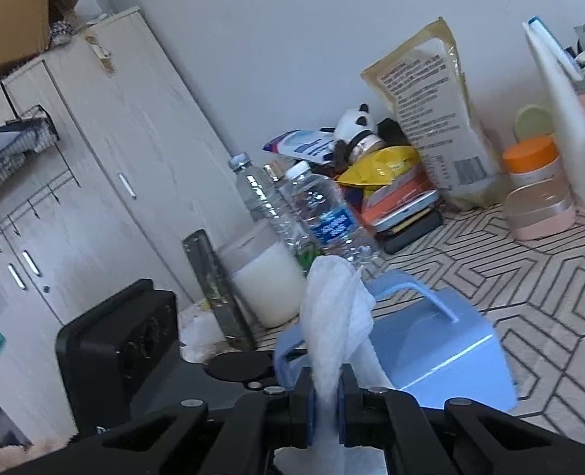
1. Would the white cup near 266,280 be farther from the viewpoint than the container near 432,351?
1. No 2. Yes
2. Yes
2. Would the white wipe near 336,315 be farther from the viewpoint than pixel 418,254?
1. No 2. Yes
1. No
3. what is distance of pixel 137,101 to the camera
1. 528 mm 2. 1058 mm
2. 1058 mm
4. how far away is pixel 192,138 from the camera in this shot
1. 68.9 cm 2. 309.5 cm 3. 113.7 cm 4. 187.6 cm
3. 113.7 cm
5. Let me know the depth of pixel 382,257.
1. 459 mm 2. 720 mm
1. 459 mm
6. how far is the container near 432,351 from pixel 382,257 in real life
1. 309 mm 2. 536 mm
1. 309 mm
